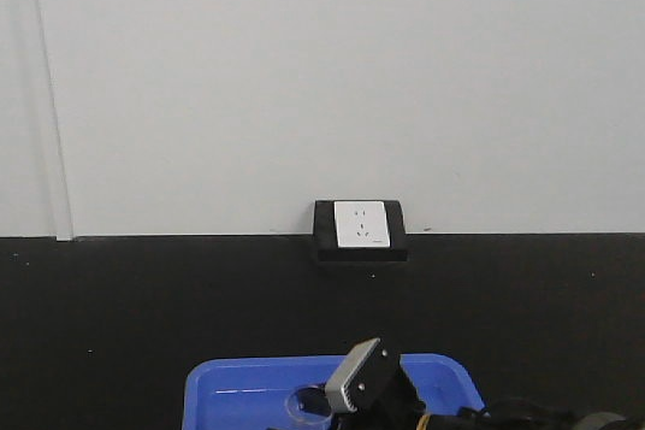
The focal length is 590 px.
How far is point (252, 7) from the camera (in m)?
0.887
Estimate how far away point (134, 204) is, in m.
1.021
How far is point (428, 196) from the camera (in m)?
1.026
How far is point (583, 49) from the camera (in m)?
0.922
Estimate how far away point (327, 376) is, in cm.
71.7
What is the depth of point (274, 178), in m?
1.012
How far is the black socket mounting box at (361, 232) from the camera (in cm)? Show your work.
True size ≈ 11.0 cm
Endpoints: (361, 200), (361, 263)
Apparent size = 263 - 200 = 63 px
Depth = focal length × true size / apparent size = 590 × 11.0 / 63 = 103.0 cm
